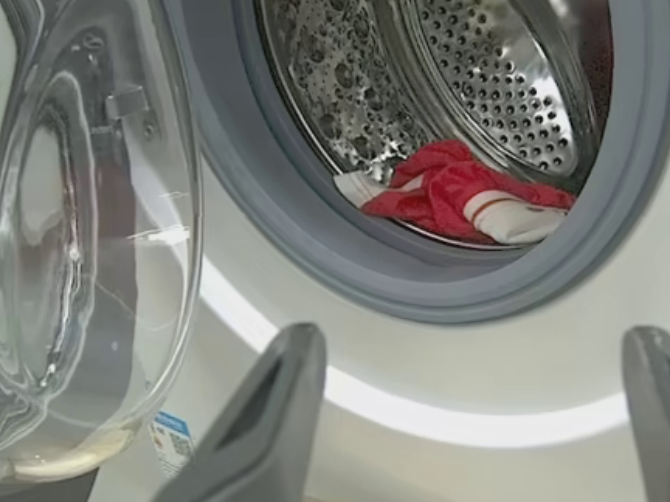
I'd like the distance from the camera to the spot at [362, 58]. Report lengths in m. Digits only. 0.772
Measure the spot at [532, 336] to the spot at [89, 341], straight line. Report lengths in m. Digits only. 0.226
what depth is the spot at [492, 75] at
Report lengths in m. Digits only. 0.780
between the spot at [89, 341] and the spot at [532, 336] which is further from camera spot at [532, 336]
depth of the spot at [447, 389]
Report lengths in m. Digits only. 0.468
Next, the distance between the spot at [380, 288] and the spot at [362, 58]. Report lengths in m. Digits only. 0.368
